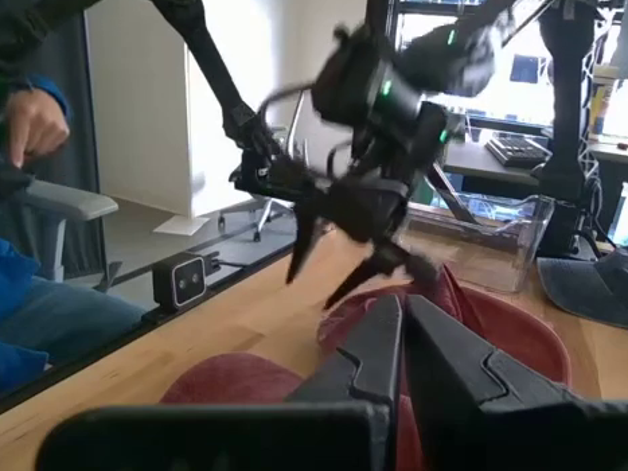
the point at (206, 187) or the point at (233, 295) farther away:
point at (206, 187)
the point at (525, 372) or the point at (153, 141) farther away:
point at (153, 141)
the point at (137, 207) or the point at (108, 19) farther away:
point at (137, 207)
the point at (77, 143) distance to camera (m):
2.0
